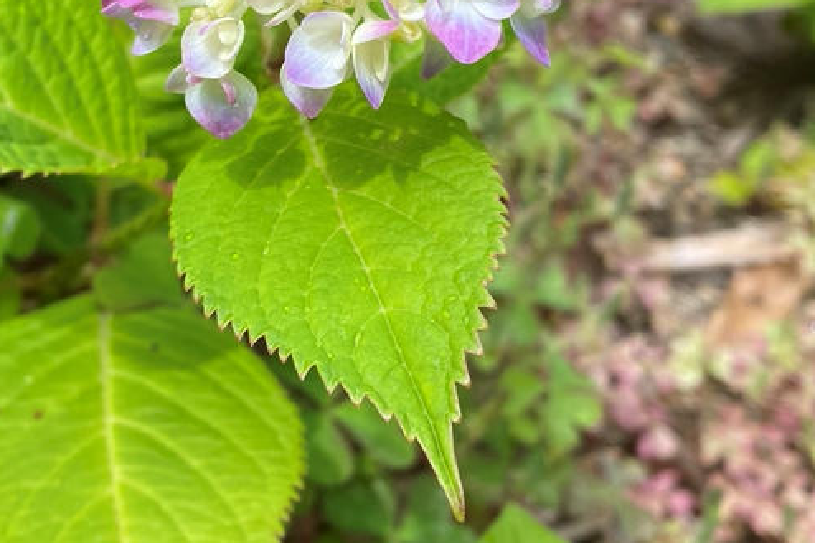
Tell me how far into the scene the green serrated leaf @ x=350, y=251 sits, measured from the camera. Looks like 277 mm.
